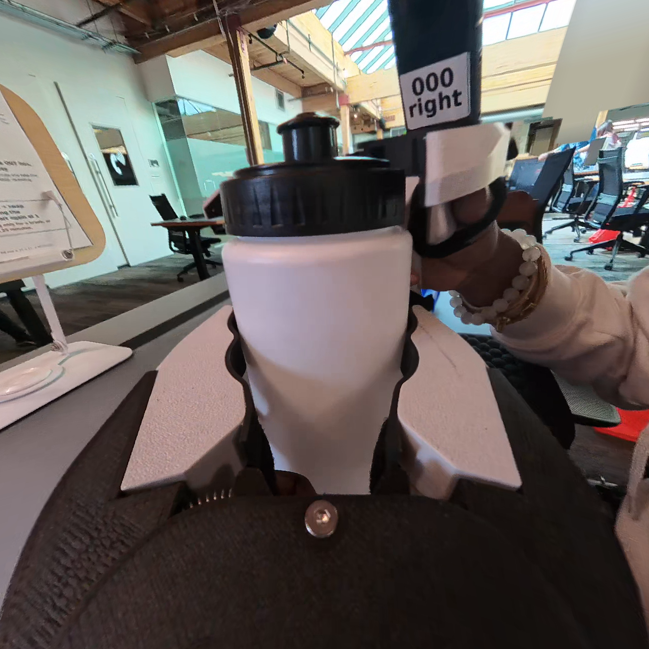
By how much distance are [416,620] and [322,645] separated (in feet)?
0.043

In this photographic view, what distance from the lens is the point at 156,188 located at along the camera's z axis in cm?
491.5

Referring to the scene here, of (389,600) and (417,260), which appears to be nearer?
(389,600)

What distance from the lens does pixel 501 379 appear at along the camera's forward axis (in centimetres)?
8.3

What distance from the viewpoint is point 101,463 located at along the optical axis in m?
0.062

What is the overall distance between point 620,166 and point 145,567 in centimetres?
378.5

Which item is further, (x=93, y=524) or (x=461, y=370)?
(x=461, y=370)

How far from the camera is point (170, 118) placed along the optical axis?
4769mm

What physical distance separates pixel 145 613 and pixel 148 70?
6.593m

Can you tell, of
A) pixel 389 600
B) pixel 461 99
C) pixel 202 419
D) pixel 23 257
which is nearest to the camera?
pixel 389 600

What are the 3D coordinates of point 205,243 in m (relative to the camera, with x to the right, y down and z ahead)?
(-1.458, -0.993, 3.434)

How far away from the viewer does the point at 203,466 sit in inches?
2.44

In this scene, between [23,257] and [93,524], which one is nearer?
[93,524]

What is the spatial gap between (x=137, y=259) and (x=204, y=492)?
18.722ft

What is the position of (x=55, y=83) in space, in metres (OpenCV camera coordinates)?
(-3.412, -3.055, 3.564)

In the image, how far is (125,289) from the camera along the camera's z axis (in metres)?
3.425

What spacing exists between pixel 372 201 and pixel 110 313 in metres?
3.319

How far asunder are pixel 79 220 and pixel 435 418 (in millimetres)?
549

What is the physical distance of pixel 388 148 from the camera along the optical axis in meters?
0.156

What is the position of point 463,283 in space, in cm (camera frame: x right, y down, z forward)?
(9.9, -2.9, 19.8)

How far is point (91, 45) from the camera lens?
12.769 feet

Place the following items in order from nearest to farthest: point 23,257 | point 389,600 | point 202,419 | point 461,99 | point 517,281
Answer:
1. point 389,600
2. point 202,419
3. point 461,99
4. point 517,281
5. point 23,257

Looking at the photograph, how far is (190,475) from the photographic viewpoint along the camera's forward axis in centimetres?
6.0
